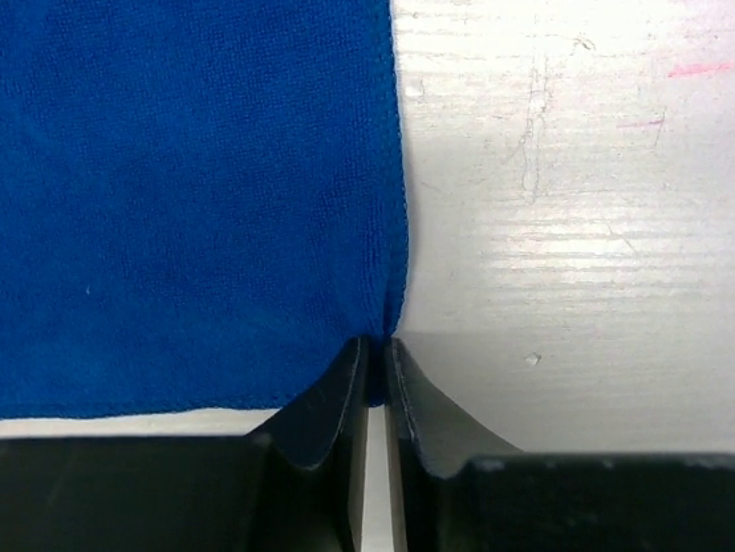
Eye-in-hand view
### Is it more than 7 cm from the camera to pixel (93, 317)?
Yes

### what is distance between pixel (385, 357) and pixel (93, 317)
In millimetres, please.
Approximately 92 mm

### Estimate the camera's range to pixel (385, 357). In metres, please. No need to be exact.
Approximately 0.13 m

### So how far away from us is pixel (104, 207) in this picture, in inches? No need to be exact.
Approximately 6 in

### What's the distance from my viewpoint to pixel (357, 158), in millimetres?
Approximately 138 mm

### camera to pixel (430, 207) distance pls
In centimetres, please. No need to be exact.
Approximately 14 cm

